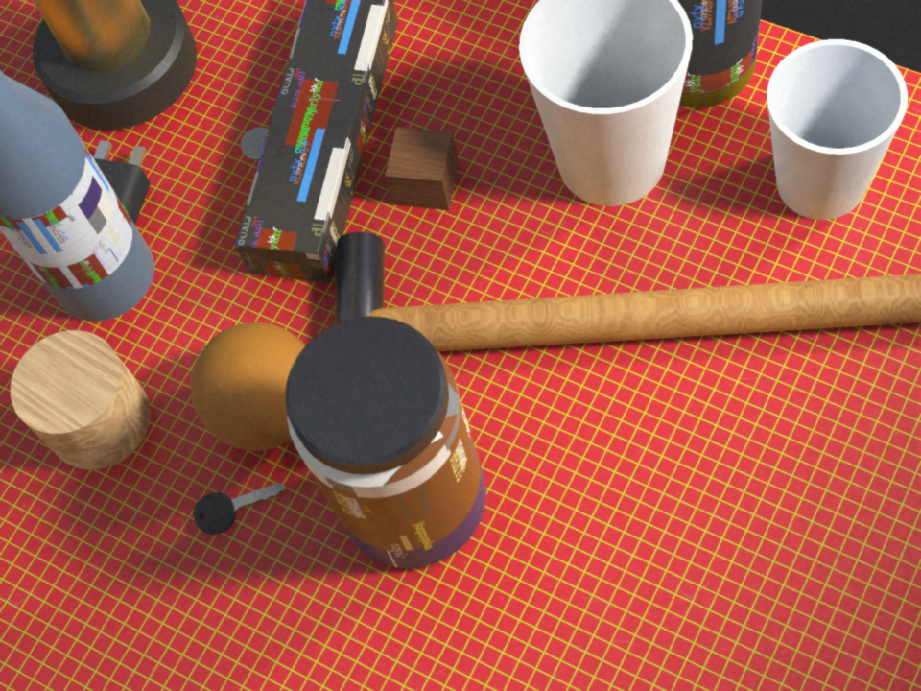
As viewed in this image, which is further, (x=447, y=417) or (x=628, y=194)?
(x=628, y=194)

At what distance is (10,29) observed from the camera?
950mm

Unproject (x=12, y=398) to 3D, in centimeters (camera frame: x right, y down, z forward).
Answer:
(-23.0, 2.7, 77.8)

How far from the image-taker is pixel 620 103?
33.64 inches

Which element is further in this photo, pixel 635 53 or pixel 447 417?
pixel 635 53

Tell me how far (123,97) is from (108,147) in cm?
3.1

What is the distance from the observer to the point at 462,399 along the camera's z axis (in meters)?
0.805

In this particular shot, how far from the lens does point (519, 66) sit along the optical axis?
0.892 meters

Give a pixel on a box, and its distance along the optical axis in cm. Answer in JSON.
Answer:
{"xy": [317, 139], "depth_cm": 84.4}

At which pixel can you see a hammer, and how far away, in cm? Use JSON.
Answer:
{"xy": [623, 307], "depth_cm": 78.8}

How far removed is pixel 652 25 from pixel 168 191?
0.976 ft

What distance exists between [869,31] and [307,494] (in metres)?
0.853

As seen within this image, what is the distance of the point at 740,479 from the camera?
2.519ft

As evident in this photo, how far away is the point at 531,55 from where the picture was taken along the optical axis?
0.775 m

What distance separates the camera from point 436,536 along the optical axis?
0.730 m

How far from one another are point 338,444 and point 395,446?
0.082 ft

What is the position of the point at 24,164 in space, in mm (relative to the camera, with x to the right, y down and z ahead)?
(-208, -86, 720)

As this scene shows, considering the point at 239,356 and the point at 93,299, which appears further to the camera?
the point at 93,299

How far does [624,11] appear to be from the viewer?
0.792 meters
